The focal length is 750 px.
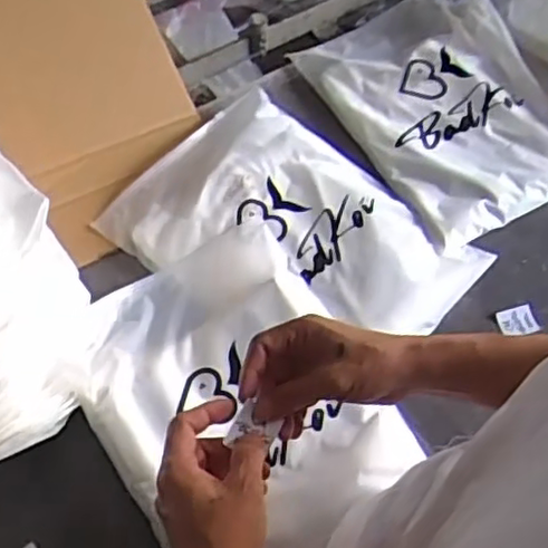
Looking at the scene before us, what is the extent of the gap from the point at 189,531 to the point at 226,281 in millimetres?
367

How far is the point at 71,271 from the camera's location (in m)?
0.775

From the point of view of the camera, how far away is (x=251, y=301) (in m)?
0.763

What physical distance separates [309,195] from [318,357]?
334mm

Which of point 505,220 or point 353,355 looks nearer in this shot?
point 353,355

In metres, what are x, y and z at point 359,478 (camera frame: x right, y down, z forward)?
(0.078, 0.186, 0.673)

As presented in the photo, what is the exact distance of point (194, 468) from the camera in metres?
0.499

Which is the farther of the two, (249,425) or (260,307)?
(260,307)

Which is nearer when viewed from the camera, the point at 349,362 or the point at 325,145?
the point at 349,362

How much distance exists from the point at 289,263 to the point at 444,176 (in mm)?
214

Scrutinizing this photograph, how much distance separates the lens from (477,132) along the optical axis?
0.891m

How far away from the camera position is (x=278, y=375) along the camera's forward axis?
0.555 metres

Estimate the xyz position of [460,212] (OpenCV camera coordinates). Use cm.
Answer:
(20.9, -6.9, 83.8)

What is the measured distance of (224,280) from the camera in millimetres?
803

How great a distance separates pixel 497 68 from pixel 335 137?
0.216 metres

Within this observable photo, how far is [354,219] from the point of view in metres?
0.832

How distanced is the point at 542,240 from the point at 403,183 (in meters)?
0.171

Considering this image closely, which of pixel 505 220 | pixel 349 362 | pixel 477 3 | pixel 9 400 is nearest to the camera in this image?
pixel 349 362

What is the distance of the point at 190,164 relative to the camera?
855mm

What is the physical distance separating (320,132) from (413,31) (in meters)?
0.208

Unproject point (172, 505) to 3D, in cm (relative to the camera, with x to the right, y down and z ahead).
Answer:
(-6.6, 15.1, 48.2)

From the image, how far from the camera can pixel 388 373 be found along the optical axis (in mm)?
543

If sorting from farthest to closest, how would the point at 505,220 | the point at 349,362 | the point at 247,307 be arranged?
the point at 505,220
the point at 247,307
the point at 349,362
